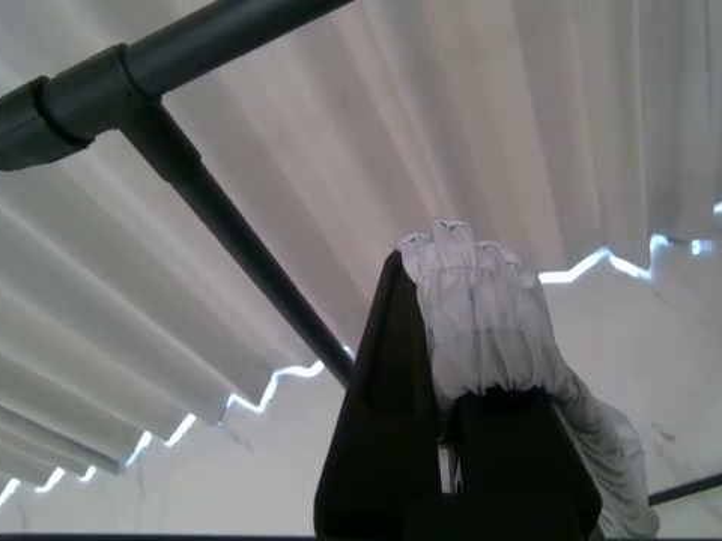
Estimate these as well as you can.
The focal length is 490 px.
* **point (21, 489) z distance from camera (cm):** 175.2
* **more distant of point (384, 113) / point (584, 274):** point (584, 274)
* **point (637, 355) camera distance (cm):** 116.9
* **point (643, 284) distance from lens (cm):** 128.1
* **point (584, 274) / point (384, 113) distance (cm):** 77.9
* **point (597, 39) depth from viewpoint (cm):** 92.7
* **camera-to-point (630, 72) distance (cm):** 94.8
